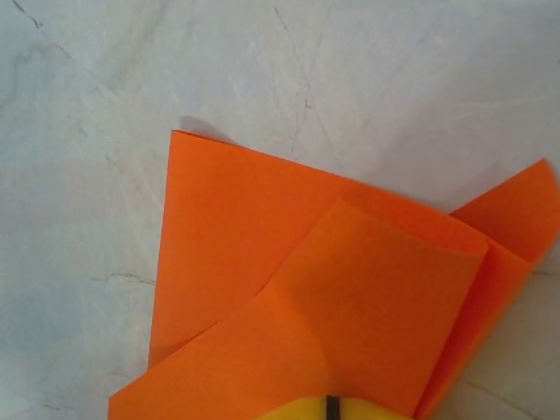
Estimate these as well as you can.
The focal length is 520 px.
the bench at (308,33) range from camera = 85 mm
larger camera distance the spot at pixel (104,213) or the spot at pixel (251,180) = the spot at pixel (104,213)
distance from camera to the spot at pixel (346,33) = 81 mm
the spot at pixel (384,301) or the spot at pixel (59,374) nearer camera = the spot at pixel (384,301)
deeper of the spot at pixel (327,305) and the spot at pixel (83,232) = the spot at pixel (83,232)
